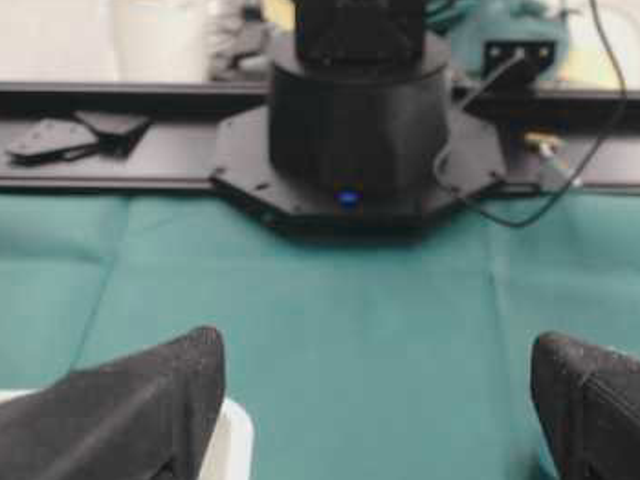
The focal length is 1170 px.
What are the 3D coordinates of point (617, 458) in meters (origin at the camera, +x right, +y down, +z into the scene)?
(0.032, 0.024, 0.125)

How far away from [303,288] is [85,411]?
59.8cm

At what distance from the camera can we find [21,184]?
0.840 meters

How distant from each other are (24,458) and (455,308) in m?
0.604

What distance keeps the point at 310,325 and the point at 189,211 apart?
168 millimetres

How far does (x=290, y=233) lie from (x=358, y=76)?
0.114 metres

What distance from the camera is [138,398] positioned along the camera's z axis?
0.127 m

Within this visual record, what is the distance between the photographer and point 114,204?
819 mm

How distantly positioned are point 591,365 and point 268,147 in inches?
28.28

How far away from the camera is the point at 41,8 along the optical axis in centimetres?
345.1

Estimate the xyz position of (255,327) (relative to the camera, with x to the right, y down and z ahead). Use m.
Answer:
(-0.038, 0.051, 0.683)

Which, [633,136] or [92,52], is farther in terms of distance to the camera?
[92,52]

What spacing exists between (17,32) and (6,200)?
2.584 metres

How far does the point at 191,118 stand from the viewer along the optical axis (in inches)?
37.61

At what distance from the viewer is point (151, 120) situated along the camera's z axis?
3.108ft

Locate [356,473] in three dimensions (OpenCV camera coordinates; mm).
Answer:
(18, 115, 567)

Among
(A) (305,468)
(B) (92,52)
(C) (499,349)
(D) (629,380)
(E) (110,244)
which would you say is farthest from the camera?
(B) (92,52)

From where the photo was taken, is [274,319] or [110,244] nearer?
[274,319]

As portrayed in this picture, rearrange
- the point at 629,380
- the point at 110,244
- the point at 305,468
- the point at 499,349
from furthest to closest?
1. the point at 110,244
2. the point at 499,349
3. the point at 305,468
4. the point at 629,380

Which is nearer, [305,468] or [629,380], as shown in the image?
[629,380]

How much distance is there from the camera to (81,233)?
2.553 feet

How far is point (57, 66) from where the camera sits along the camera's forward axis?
3033 mm

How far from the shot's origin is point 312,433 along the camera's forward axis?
1.952ft
